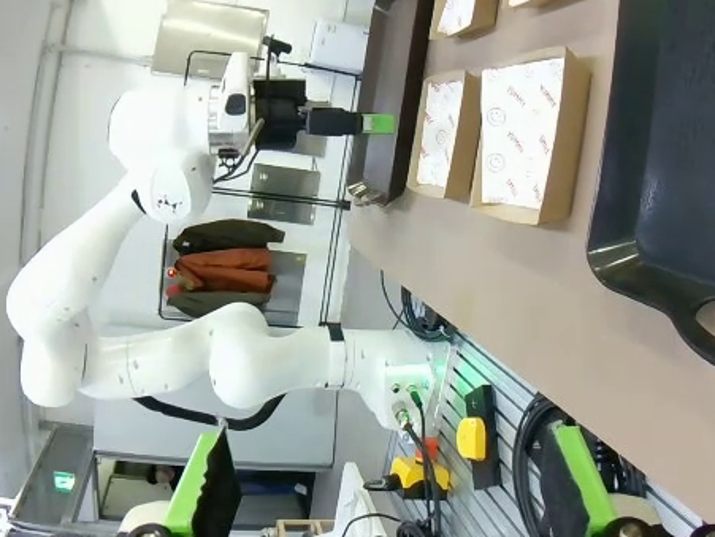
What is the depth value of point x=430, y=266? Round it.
73 cm
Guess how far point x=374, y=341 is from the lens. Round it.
101 cm
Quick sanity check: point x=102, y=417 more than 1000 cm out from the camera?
no
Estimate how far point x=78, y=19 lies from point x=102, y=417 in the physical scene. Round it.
321 cm
